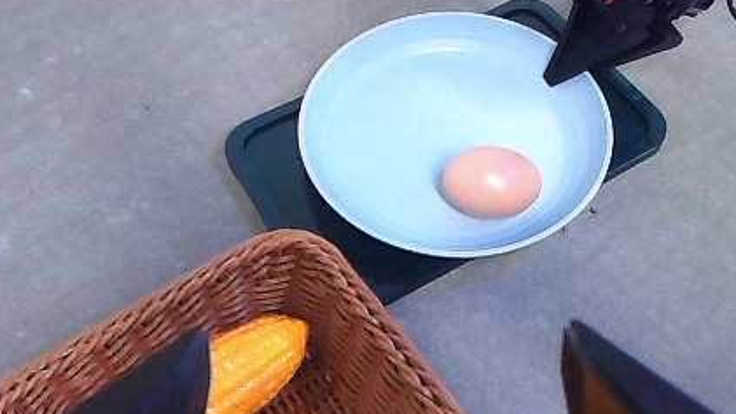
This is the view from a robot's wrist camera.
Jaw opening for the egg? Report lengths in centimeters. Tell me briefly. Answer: Best guess: 6.3 cm.
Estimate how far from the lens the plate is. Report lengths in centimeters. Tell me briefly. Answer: I'd estimate 55.8 cm.
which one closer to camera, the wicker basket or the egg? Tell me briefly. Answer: The wicker basket is closer to the camera.
